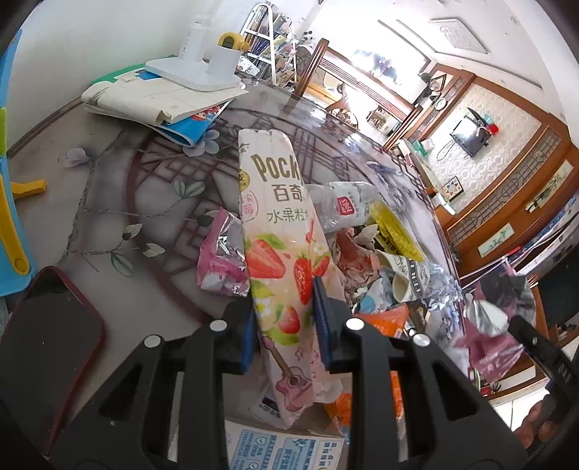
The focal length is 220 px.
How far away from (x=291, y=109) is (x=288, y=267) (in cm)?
50.1

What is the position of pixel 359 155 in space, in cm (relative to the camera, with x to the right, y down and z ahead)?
(17.7, -17.7, 51.1)

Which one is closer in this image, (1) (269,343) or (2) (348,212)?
(1) (269,343)

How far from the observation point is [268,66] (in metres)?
0.850

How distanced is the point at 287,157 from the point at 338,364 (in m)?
0.111

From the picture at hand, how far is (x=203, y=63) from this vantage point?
346mm

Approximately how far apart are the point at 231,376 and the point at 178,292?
0.254 ft

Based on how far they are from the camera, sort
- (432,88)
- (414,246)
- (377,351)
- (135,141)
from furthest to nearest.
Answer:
(432,88) → (414,246) → (135,141) → (377,351)

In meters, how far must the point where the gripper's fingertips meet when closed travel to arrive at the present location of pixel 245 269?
0.057

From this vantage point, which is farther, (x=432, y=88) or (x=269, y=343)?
(x=432, y=88)

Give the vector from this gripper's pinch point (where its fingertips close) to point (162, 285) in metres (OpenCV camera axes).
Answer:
(-0.100, 0.012, 0.023)

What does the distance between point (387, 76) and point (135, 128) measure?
214.10 inches

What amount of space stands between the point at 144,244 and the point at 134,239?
11 mm

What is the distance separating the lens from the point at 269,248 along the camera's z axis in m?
0.102

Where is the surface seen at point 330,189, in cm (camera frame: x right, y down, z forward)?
(4.8, -4.2, 24.3)

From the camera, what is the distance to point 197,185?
22.9 cm

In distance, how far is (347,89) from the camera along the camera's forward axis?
612 millimetres

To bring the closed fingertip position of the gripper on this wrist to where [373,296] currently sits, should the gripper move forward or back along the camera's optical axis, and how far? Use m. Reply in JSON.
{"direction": "forward", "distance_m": 0.065}

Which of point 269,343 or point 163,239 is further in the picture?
point 163,239

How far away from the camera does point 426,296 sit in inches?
9.70

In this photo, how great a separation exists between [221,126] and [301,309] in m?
0.317

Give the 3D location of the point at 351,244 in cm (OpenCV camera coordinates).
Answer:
(6.0, 1.6, 20.4)

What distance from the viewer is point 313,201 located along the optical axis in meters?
0.227

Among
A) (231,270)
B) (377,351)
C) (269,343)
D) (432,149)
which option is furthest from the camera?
(432,149)

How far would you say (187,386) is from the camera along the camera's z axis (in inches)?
1.81

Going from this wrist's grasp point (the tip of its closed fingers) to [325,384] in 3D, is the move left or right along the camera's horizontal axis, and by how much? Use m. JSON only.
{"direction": "right", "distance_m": 0.019}

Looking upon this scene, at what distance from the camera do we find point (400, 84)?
12.503 feet
